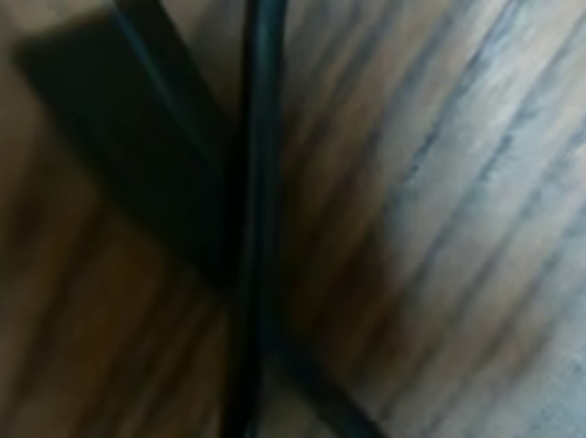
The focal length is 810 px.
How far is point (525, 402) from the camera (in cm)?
11.7
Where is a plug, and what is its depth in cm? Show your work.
Position in the image: (105, 63)
Endpoints: (55, 126), (185, 45)
Size in pixels = sqrt((185 - 55)^2 + (126 - 45)^2) = 153 px
True size ≈ 1.9 cm
Distance from the camera = focal length * true size / size in pixels = 810 * 1.9 / 153 = 10.1 cm
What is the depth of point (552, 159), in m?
0.107
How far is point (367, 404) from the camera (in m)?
0.114
